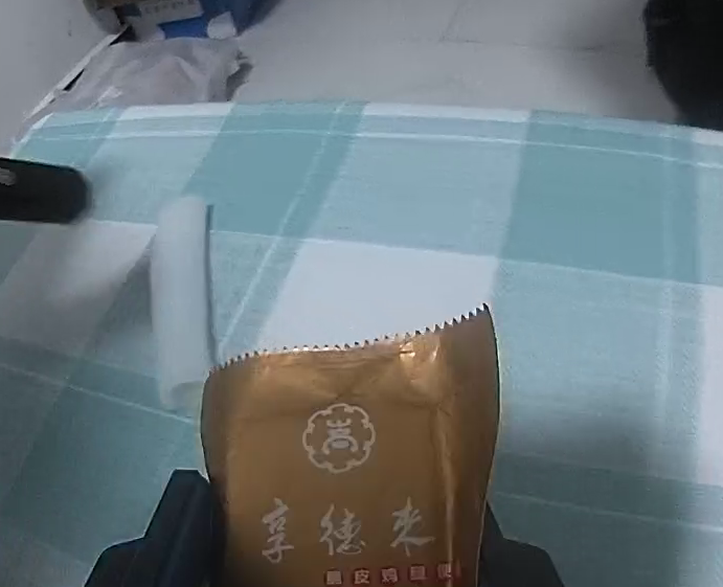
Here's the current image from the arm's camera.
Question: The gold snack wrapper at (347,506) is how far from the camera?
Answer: Approximately 10.1 cm

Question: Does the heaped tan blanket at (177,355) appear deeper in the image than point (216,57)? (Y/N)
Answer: I can't spot any heaped tan blanket.

